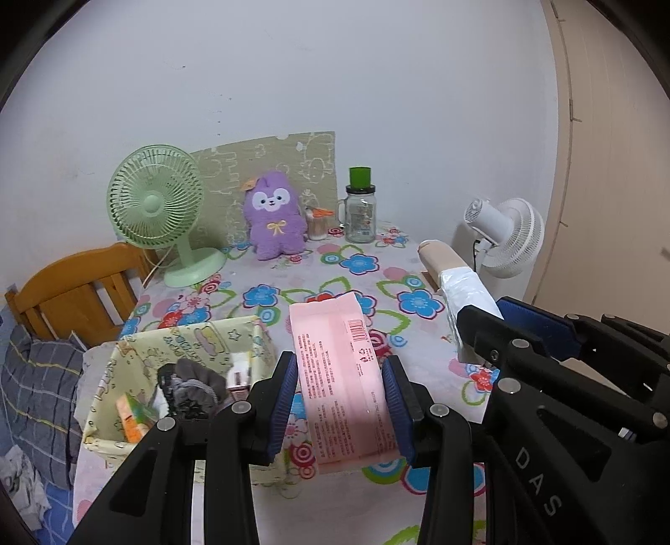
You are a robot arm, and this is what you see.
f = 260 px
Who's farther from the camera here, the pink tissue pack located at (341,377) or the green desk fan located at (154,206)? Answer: the green desk fan
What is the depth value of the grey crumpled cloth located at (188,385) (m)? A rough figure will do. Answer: 0.20 m
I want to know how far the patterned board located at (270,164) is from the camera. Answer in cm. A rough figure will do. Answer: 61 cm
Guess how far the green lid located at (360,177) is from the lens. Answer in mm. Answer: 561 mm
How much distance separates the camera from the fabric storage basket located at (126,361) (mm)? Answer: 232 mm
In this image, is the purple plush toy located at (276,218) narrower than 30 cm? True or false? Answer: true
